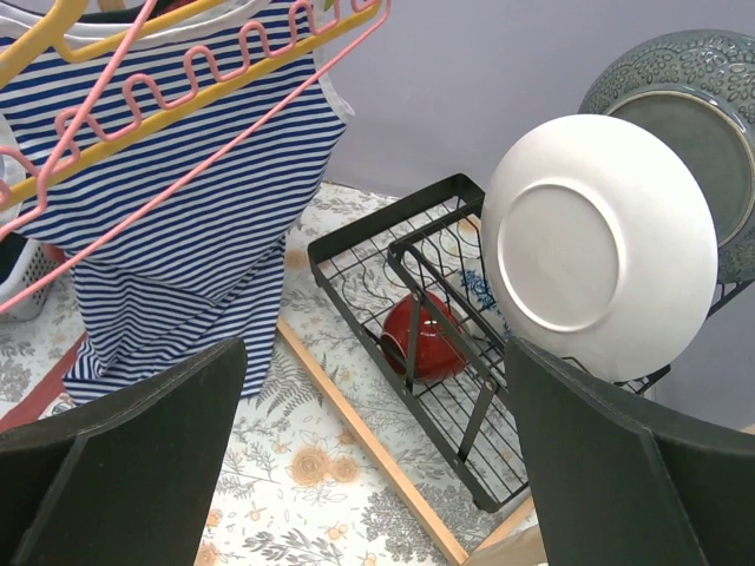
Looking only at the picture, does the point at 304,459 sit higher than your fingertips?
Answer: no
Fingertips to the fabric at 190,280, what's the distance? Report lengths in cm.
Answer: 41.0 cm
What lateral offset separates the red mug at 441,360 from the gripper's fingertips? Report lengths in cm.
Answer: right: 7.2 cm
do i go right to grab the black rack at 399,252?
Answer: yes
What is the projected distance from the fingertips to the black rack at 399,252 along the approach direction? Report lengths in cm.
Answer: 20.9 cm
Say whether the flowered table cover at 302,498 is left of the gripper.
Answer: yes
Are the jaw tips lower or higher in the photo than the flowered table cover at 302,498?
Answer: higher
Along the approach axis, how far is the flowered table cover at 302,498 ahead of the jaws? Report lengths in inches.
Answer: 2.8 in
